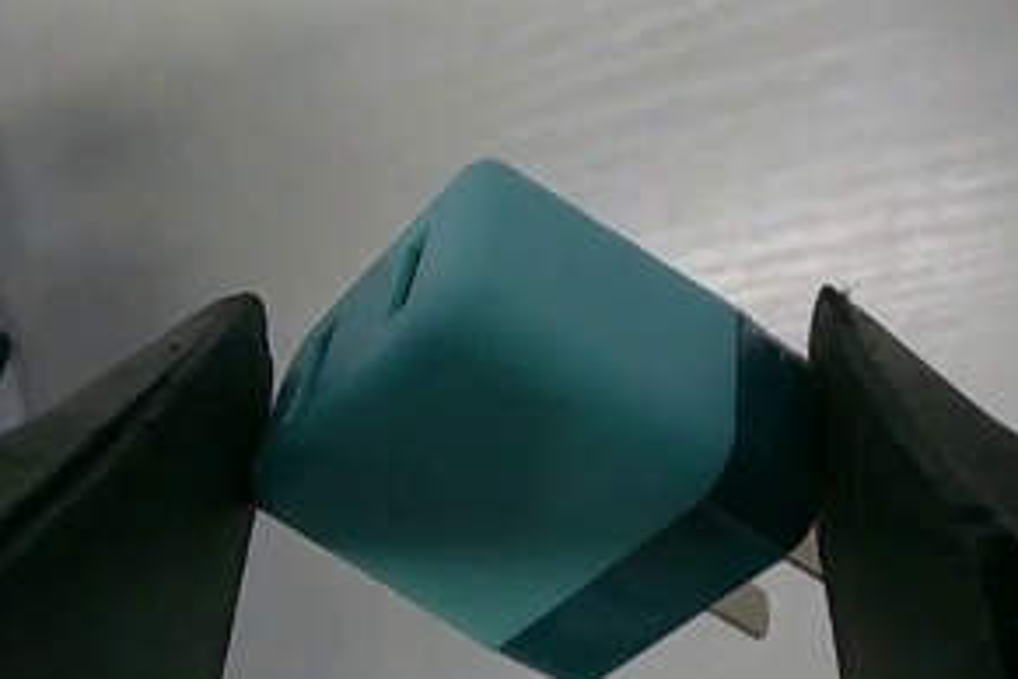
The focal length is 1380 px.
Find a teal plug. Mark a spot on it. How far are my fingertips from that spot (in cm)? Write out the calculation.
Where the fingertips would meet: at (534, 328), depth: about 14.9 cm
Teal plug: at (543, 435), depth: about 12.7 cm
Ahead = object depth - fingertip depth = 12.7 - 14.9 = -2.2 cm
Right of the fingertips: about 0.2 cm
Down from the fingertips: about 0.7 cm
Straight-line distance = sqrt(ahead^2 + right^2 + down^2) = sqrt((-2.2)^2 + 0.2^2 + 0.7^2) = 2.3 cm
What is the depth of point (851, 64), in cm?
24.2
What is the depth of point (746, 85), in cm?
25.2
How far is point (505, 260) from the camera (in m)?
0.13
